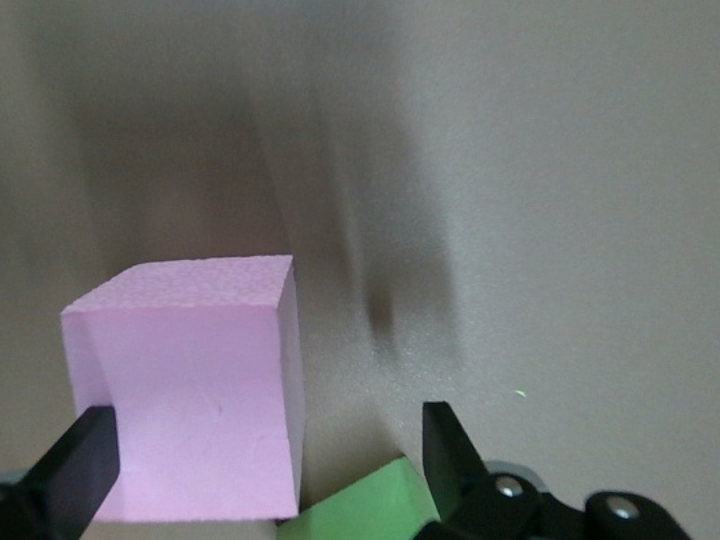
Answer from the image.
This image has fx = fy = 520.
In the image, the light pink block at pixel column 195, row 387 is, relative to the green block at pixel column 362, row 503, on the left.
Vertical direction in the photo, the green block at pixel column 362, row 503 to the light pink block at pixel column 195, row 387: up.
